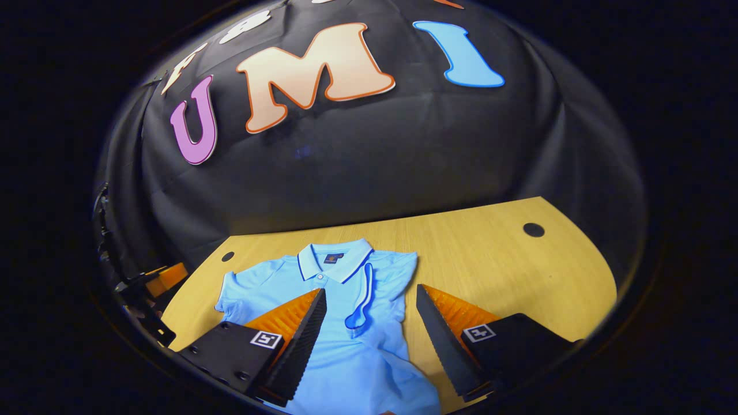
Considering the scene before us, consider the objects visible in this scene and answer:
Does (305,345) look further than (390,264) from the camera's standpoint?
No

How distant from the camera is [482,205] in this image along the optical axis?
449mm

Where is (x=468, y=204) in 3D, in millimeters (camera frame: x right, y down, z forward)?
(267, -22, 448)

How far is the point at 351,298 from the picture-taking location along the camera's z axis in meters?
0.28

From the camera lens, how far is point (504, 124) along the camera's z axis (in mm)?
315

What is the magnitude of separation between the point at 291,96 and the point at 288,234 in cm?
42.8

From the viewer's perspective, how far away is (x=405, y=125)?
343 millimetres

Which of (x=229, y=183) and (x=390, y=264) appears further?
(x=229, y=183)

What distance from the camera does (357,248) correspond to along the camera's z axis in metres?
0.39

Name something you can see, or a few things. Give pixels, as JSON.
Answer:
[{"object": "shirt", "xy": [346, 351]}]

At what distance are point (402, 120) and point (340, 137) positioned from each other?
139mm

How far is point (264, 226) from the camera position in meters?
0.51

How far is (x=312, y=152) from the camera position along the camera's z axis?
38.0cm

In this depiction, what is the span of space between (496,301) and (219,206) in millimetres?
742

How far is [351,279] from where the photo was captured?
1.035ft

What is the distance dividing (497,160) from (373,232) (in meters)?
0.39

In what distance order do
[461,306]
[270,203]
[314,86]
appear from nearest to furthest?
[461,306] → [314,86] → [270,203]

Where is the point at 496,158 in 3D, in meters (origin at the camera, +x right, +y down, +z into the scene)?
(0.323, -0.154, 0.369)
